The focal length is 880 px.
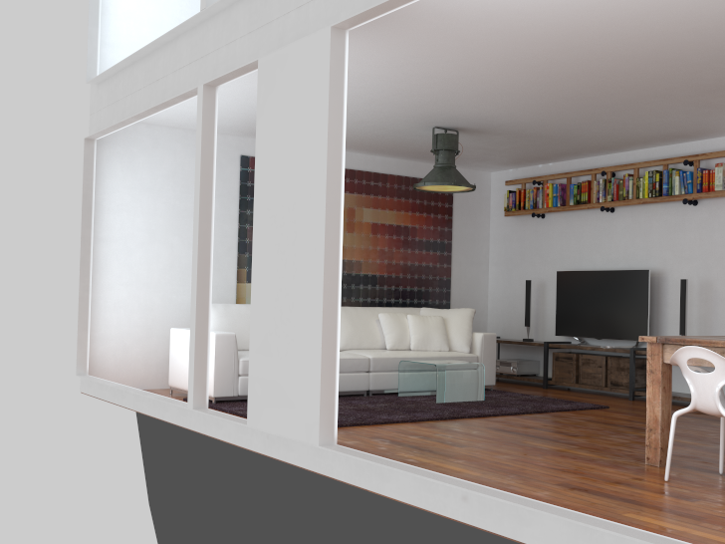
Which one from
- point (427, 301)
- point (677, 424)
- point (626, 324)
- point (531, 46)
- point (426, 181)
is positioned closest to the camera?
point (531, 46)

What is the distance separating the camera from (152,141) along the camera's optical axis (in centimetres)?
843

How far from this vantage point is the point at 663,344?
4.96 m

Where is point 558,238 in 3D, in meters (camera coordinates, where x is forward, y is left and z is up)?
(9.84, -2.19, 0.37)

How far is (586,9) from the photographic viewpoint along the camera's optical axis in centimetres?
479

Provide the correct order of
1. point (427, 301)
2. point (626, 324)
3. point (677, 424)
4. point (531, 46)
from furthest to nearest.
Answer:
point (427, 301) → point (626, 324) → point (677, 424) → point (531, 46)

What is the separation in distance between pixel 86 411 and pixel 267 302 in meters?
5.08

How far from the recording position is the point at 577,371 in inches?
359

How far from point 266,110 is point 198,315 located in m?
1.48

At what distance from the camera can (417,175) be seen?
33.4 feet

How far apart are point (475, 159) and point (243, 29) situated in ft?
15.9

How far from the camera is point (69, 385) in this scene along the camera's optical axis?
919cm

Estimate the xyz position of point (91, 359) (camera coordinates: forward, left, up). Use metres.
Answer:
(8.08, 2.46, -0.79)

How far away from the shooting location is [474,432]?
19.9 feet

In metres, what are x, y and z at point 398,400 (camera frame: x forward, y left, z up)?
(7.82, -0.32, -1.14)

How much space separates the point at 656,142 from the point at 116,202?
5192 mm

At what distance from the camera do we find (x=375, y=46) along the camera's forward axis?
18.4 ft

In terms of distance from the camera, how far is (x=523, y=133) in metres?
8.27

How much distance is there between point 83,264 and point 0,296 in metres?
1.64

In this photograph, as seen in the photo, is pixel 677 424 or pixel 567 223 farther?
pixel 567 223

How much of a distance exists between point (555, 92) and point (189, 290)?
4003 millimetres

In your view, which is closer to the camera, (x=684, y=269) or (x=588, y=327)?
(x=684, y=269)

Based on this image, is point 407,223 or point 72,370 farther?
point 407,223
